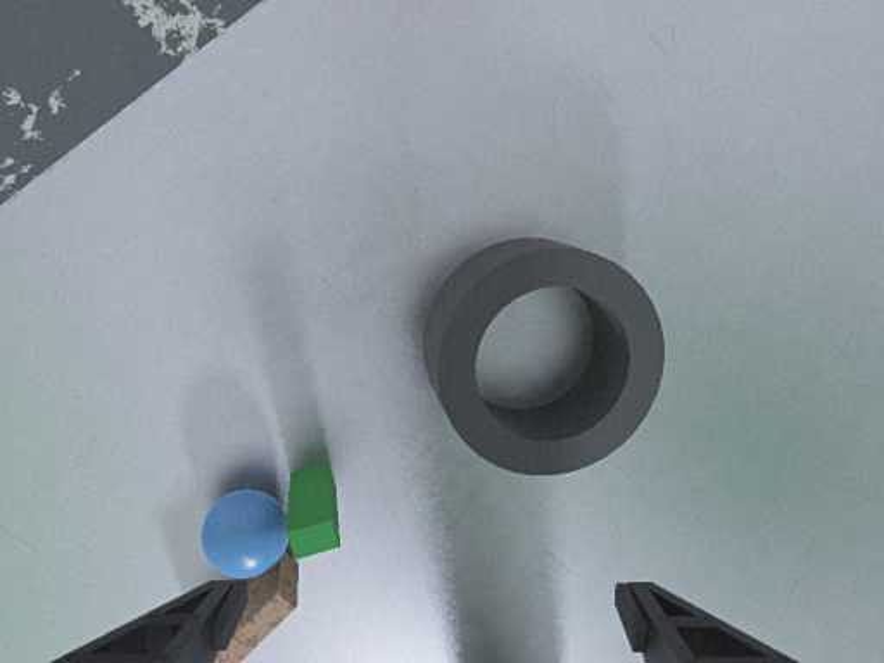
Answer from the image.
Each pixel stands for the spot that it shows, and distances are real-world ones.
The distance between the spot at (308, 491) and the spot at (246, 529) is 34 mm.
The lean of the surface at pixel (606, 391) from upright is 0 degrees.
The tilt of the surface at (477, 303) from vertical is 90 degrees.
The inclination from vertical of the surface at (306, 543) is 90 degrees.
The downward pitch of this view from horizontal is 74 degrees.
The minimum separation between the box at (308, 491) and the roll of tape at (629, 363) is 67 mm.
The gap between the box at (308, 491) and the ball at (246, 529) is 5 mm.
